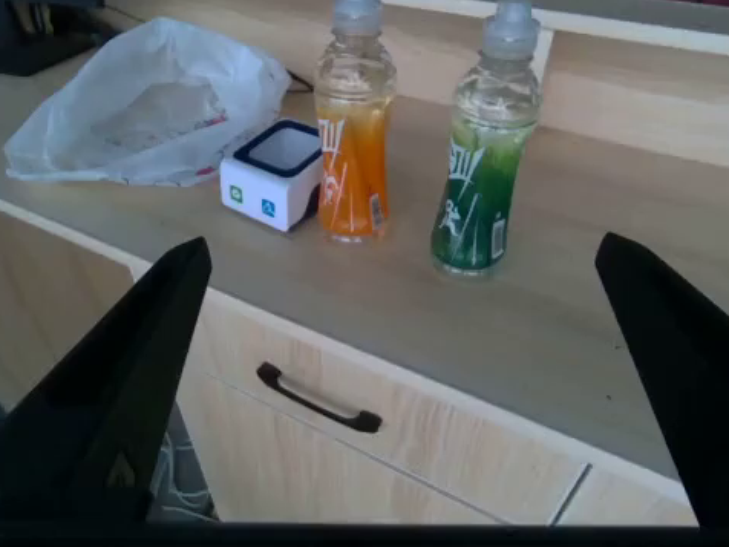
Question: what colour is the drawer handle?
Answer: The drawer handle is black.

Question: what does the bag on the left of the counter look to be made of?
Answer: thin plastic

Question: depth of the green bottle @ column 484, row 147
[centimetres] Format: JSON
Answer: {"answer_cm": 38.8}

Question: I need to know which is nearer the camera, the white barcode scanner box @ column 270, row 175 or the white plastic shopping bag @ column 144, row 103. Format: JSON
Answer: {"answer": "white barcode scanner box"}

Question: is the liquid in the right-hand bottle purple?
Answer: no, it's green

